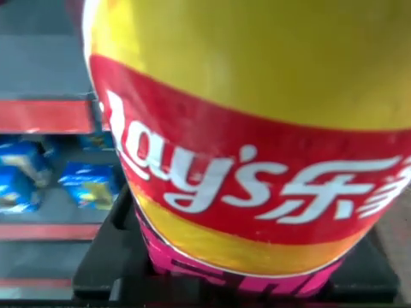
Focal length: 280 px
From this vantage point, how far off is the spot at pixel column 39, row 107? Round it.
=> It's 28 cm away.
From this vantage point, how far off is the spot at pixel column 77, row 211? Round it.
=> It's 49 cm away.
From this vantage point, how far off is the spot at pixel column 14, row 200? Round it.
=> It's 44 cm away.
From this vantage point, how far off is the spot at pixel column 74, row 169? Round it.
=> It's 44 cm away.
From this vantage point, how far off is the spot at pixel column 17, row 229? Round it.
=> It's 47 cm away.
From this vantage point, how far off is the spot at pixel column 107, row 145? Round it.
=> It's 54 cm away.
